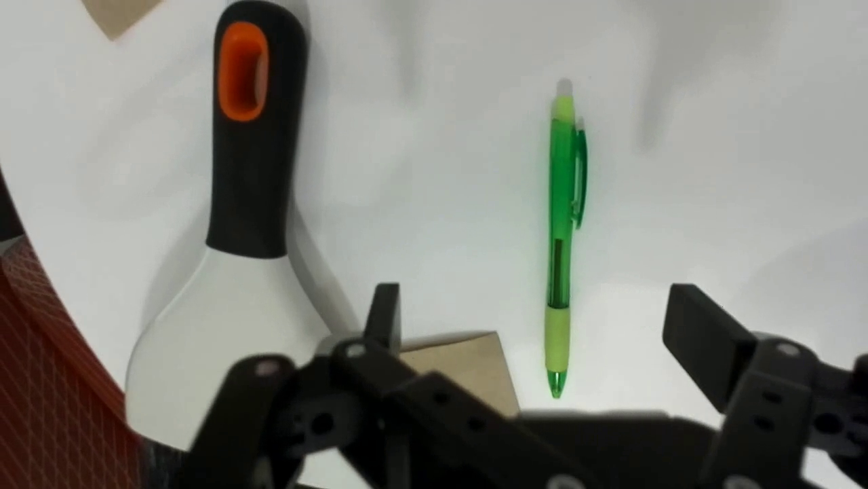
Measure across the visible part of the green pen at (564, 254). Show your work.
True size ~ 14.8 cm
Edge pixels: (560, 396), (570, 81)
Size in the image = sqrt((570 - 560)**2 + (396 - 81)**2) = 315 px
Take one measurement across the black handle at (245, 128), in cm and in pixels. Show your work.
True size ~ 3.7 cm
Edge pixels: (212, 127), (298, 130)
Size in the image = sqrt((298 - 212)**2 + (130 - 127)**2) = 86 px
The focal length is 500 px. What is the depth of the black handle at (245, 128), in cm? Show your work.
Depth = focal length * true size / size in the image = 500 * 3.7 / 86 = 21.5 cm
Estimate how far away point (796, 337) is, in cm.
21.6
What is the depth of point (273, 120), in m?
0.214
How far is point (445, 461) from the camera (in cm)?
8.2
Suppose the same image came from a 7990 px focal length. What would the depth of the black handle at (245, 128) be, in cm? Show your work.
Depth = focal length * true size / size in the image = 7990 * 3.7 / 86 = 343.8 cm
